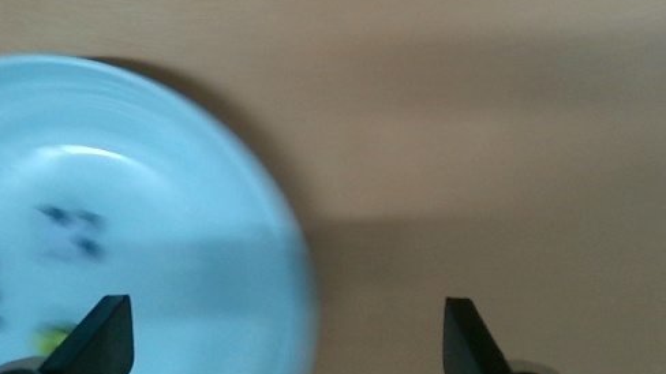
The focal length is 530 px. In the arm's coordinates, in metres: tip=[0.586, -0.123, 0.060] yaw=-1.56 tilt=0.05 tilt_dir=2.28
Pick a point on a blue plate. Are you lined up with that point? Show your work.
Blue plate: at (51, 183)
Going straight down, the gripper lands at: (298, 275)
Offset right in the image ≈ -0.107 m
Offset up in the image ≈ 0.032 m
Image right, in the arm's axes = (cos(yaw), sin(yaw)) = (cos(-1.56), sin(-1.56)) = (0.011, -1.000)
Image up, in the arm's axes = (-sin(yaw), cos(yaw)) = (1.000, 0.011)
Move = offset right * image right + offset up * image up = -0.107 * (0.011, -1.000) + 0.032 * (1.000, 0.011) = (0.031, 0.107) m
Goal = tip + move = (0.586, -0.123) + (0.031, 0.107) = (0.617, -0.016) m
Distance to move = sqrt(0.031^2 + 0.107^2) = 0.111 m
Lined up (within 0.02 m)? 0.111 >= 0.02, so no
